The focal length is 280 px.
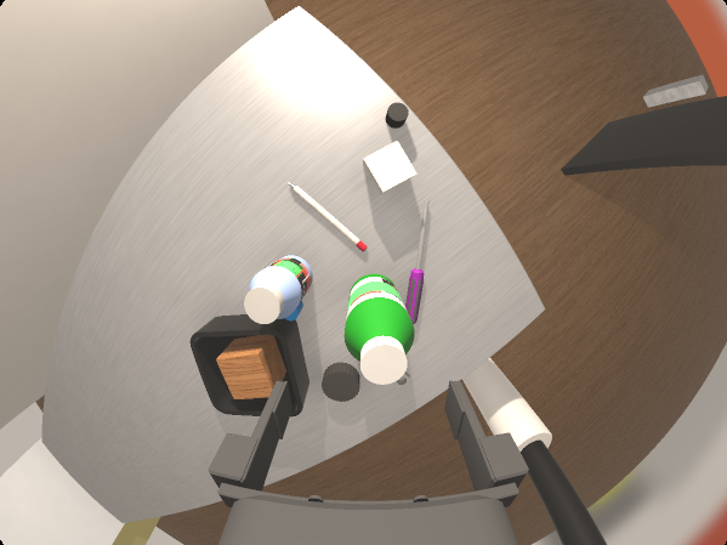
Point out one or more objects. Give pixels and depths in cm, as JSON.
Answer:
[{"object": "cube", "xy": [251, 367], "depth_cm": 26.7}, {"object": "cap", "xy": [340, 381], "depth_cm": 31.1}, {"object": "screwdriver", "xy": [416, 274], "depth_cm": 29.2}, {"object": "pen", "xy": [328, 217], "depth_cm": 28.5}, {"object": "nut", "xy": [404, 381], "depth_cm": 33.0}, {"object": "bottle", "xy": [378, 329], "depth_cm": 18.9}]

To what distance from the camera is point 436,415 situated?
1.36 m

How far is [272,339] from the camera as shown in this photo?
12.22 inches

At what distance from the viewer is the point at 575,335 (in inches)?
50.20

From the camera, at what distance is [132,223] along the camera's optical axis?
0.29 meters

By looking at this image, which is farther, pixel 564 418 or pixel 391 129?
pixel 564 418

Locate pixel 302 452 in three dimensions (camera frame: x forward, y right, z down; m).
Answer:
(0.365, -0.094, 0.277)

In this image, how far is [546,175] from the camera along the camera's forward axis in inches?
42.98

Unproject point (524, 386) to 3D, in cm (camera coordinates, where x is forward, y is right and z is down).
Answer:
(133.4, 92.5, 65.3)

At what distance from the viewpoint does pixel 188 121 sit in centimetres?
26.4

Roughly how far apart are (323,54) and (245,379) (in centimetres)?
37.5

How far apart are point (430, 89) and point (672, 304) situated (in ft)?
8.13

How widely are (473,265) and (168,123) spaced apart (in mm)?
420

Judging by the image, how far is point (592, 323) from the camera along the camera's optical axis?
1.26 meters

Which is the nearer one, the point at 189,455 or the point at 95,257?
the point at 95,257

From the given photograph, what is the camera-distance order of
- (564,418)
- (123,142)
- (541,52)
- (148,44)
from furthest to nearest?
(564,418) > (541,52) > (123,142) > (148,44)

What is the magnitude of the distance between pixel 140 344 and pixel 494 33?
1750 mm

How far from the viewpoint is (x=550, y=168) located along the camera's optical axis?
1.08 m
